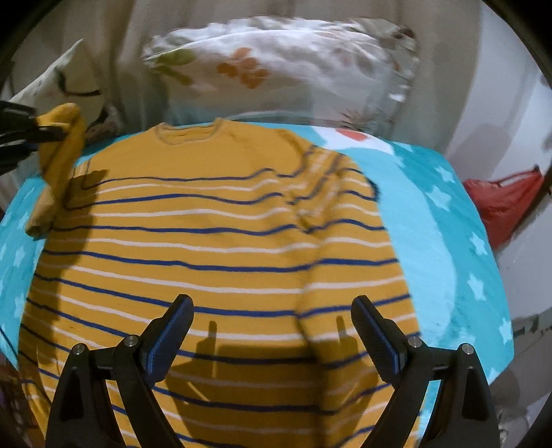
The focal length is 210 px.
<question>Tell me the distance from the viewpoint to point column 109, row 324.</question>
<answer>14.9 cm</answer>
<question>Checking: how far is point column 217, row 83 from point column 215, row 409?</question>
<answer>43.3 cm</answer>
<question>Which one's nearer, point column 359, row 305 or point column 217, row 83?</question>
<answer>point column 359, row 305</answer>
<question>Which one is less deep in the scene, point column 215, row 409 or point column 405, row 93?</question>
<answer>point column 215, row 409</answer>
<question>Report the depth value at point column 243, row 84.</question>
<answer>28.8 cm</answer>
